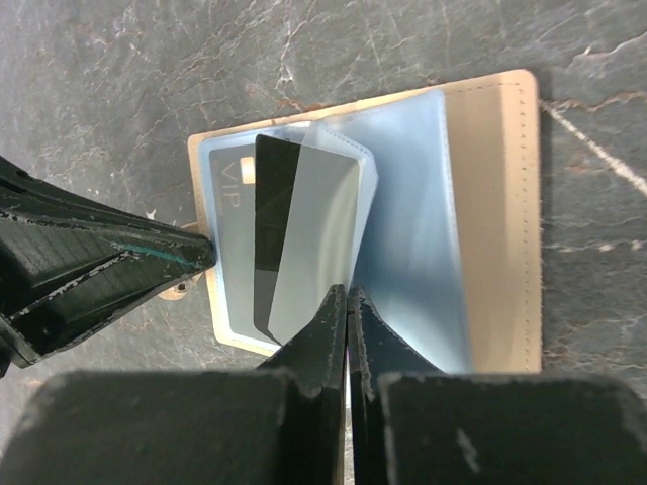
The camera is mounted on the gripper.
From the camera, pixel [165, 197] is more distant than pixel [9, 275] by 65 millimetres.
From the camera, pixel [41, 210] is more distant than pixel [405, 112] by 30 millimetres.
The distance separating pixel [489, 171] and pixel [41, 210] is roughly 161 millimetres.
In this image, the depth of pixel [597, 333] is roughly 117 millimetres.
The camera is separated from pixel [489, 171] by 128 millimetres.
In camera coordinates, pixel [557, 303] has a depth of 123 millimetres.
